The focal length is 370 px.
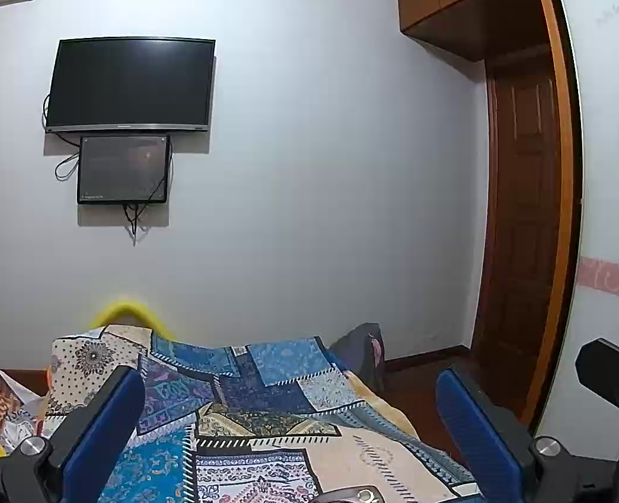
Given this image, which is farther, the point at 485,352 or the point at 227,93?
the point at 485,352

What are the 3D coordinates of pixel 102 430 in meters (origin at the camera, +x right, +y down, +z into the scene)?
(-0.057, 0.049, 0.080)

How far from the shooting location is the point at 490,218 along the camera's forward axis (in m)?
2.137

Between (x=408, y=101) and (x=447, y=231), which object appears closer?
(x=408, y=101)

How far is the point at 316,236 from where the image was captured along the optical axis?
1.800 meters

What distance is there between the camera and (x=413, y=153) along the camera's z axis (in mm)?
1976

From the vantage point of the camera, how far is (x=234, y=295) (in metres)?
1.675

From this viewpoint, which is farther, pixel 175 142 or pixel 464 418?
pixel 175 142

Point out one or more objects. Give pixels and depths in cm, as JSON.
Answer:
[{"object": "wooden door", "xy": [522, 242], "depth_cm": 189.3}, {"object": "patchwork bedspread", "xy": [267, 455], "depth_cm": 48.4}, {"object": "TV", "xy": [130, 85], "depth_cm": 130.0}]

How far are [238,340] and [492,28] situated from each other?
2.182 metres

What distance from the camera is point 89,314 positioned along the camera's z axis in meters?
1.411

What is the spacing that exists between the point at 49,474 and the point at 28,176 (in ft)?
5.571

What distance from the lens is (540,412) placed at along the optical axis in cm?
111.9

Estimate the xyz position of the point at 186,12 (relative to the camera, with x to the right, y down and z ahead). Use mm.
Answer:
(-567, -1152, 1399)

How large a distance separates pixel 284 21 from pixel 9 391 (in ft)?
6.394

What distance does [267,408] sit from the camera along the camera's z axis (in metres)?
0.788

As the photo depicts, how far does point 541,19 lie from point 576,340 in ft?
5.079

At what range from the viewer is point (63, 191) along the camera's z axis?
4.287 ft
